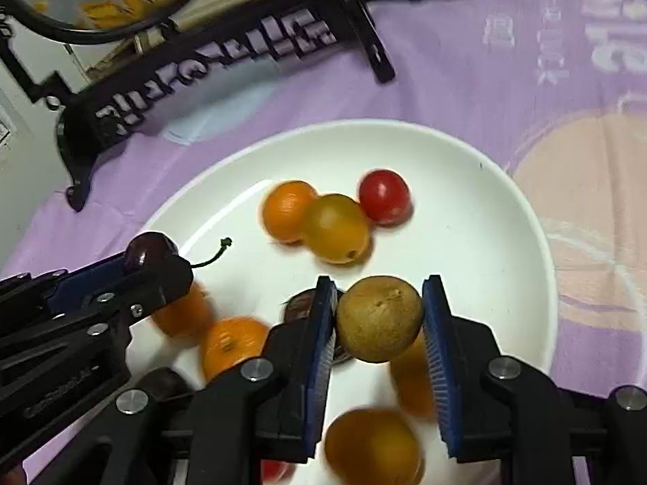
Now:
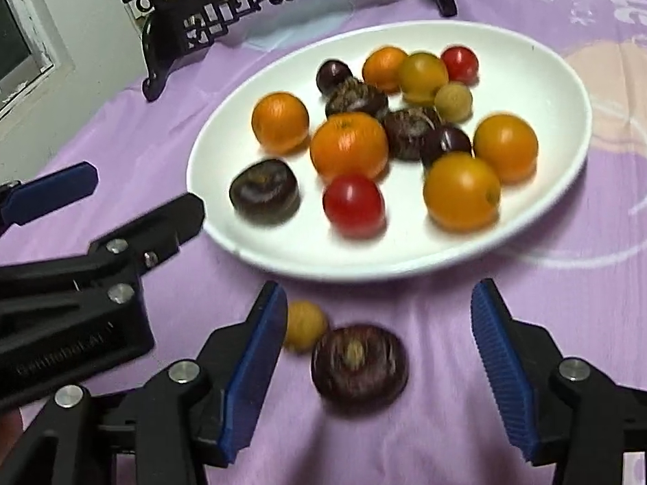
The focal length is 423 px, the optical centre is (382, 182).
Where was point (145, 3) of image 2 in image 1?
[53, 100]
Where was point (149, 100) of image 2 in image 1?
[76, 210]
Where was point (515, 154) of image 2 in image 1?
hidden
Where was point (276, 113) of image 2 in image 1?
hidden
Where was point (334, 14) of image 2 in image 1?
[257, 85]
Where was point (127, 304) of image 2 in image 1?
on the gripper
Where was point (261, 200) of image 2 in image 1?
hidden
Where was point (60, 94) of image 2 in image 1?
[18, 162]
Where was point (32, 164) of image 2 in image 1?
[2, 238]
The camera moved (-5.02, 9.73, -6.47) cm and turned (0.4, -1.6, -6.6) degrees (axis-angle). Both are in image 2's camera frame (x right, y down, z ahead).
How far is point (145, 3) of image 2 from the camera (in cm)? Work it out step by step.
In image 1: (53, 100)
Lens distortion: too large to triangulate
Depth ≈ 45.6 cm
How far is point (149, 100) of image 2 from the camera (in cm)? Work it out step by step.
In image 1: (76, 210)
Lens distortion: too large to triangulate
Depth ≈ 46.1 cm
